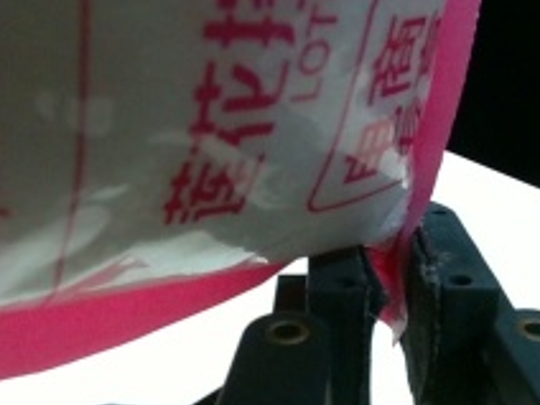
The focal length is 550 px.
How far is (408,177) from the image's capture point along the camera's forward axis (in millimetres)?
89

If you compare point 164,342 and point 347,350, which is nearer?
point 347,350

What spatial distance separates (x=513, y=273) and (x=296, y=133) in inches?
8.17

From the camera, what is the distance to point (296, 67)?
6.8cm

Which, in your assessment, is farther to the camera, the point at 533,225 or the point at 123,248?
the point at 533,225

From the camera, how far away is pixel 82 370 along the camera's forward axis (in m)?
0.191

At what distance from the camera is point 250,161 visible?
0.074 meters

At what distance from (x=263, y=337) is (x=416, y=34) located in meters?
0.045

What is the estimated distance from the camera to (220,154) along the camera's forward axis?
7.2 centimetres

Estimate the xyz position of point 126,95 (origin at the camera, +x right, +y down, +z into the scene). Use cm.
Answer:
(-1.5, -1.2, 6.2)

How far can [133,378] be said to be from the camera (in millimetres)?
188

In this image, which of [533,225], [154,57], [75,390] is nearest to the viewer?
[154,57]

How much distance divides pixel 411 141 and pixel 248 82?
31 mm

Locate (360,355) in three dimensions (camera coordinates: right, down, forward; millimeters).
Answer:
(13, 22, 80)

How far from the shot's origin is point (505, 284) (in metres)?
0.237

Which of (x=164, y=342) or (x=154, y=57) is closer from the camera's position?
(x=154, y=57)

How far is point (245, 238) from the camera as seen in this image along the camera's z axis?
8.3cm

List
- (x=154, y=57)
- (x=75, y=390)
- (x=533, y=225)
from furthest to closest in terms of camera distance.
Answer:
(x=533, y=225) > (x=75, y=390) > (x=154, y=57)

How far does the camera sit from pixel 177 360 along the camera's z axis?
0.197 m

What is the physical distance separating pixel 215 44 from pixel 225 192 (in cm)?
2.1

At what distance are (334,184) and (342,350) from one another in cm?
2.4

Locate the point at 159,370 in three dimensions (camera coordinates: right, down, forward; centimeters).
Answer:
(-3.7, 5.7, 19.2)

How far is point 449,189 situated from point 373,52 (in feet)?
0.866
